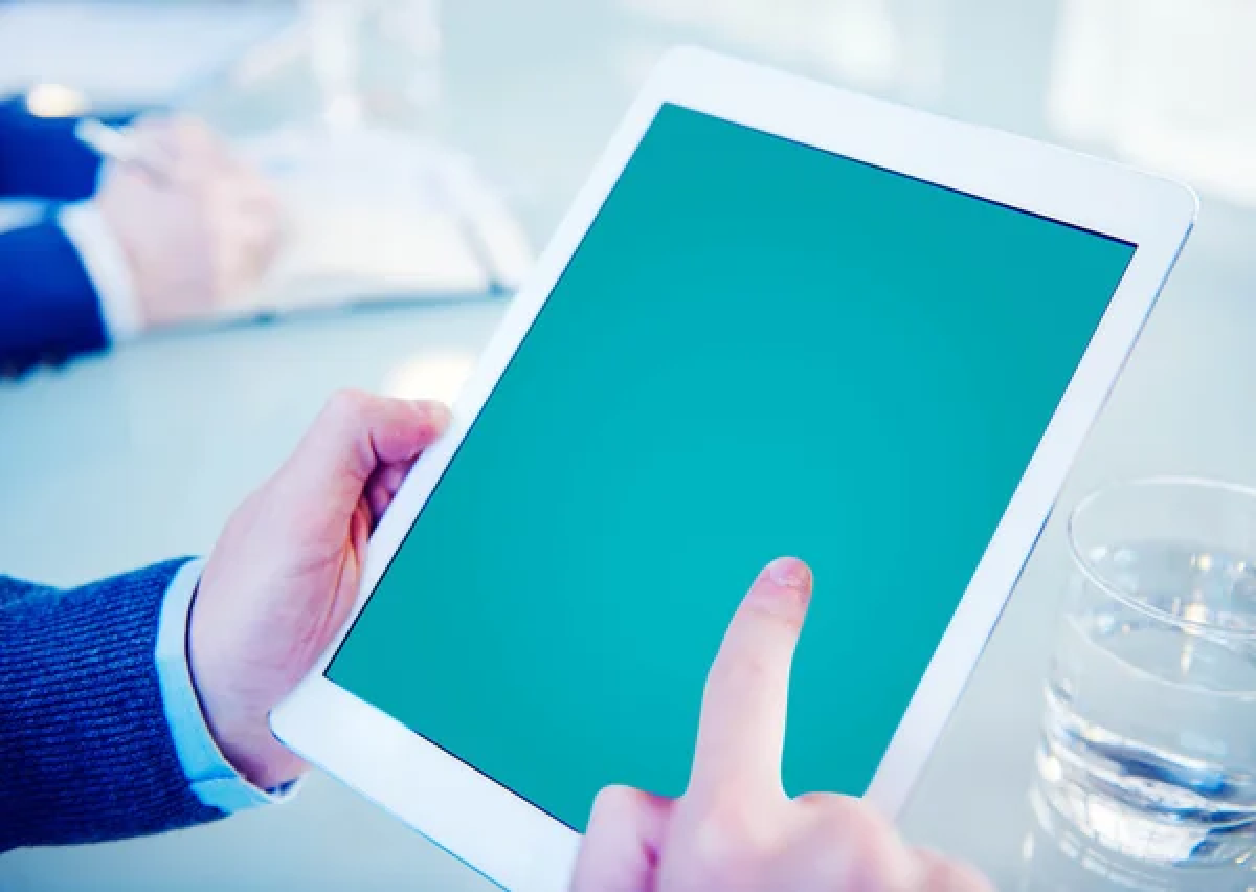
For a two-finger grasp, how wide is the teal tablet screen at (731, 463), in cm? Maybe 15.3cm.
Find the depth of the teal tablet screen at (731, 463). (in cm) The teal tablet screen at (731, 463) sits about 51.1cm away.
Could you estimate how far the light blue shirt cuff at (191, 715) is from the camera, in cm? The depth is 54.1cm.
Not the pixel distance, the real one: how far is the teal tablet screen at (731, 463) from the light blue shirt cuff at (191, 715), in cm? Close to 18.3cm.
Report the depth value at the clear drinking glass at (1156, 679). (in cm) 51.2cm, roughly.
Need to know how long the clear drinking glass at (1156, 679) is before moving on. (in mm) 115mm or so.
